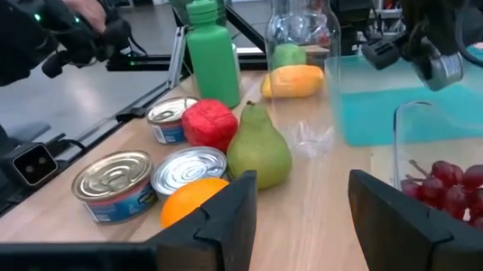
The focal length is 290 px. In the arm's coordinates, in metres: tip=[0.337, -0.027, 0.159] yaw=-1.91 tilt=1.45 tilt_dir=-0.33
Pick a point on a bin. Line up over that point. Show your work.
Bin: pixel (435, 112)
Spot straight below the gripper: below the picture
Error right in the picture ≈ 0.185 m
Error up in the picture ≈ 0.249 m
Picture right, in the arm's axes = (cos(yaw), sin(yaw)) = (cos(-1.91), sin(-1.91)) = (-0.333, -0.943)
Picture up, in the arm's axes = (-sin(yaw), cos(yaw)) = (0.943, -0.333)
Move = error right · picture right + error up · picture up = 0.185 · (-0.333, -0.943) + 0.249 · (0.943, -0.333) = (0.173, -0.257) m
New position = tip + move = (0.337, -0.027) + (0.173, -0.257) = (0.510, -0.284) m
Length of the move = √(0.173² + (-0.257)²) = 0.310 m
Lined up already (within 0.02 m)? 0.310 ≥ 0.02, so no
